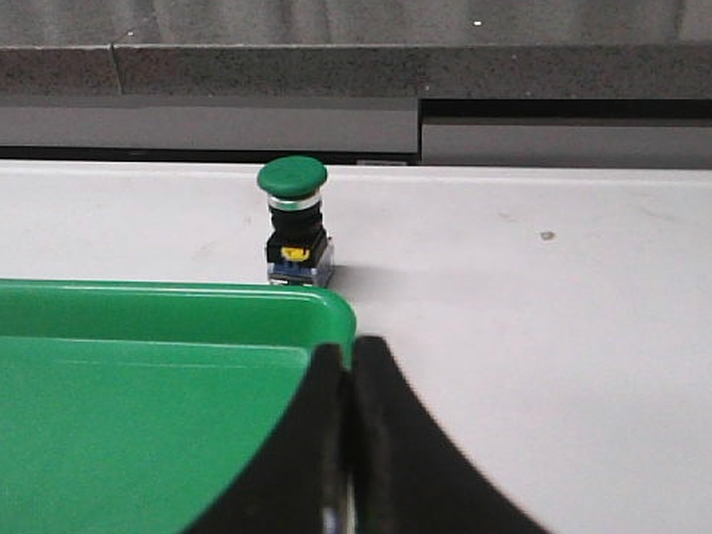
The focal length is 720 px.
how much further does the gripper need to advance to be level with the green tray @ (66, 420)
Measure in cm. 18.4
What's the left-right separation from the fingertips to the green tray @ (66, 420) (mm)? 135 left
